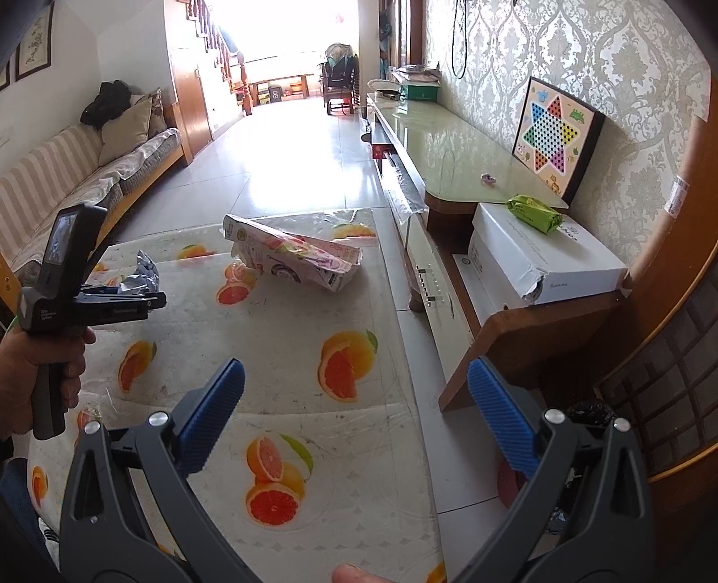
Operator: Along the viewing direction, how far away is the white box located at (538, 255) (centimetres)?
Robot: 37.7 cm
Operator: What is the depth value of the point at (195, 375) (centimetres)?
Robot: 22.6 cm
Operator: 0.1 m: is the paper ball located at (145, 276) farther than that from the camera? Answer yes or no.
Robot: yes
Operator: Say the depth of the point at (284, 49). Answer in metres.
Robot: 3.118 m
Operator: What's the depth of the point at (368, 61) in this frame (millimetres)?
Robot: 2238 mm
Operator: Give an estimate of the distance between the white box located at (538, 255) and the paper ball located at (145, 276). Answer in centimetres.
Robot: 55.8 cm
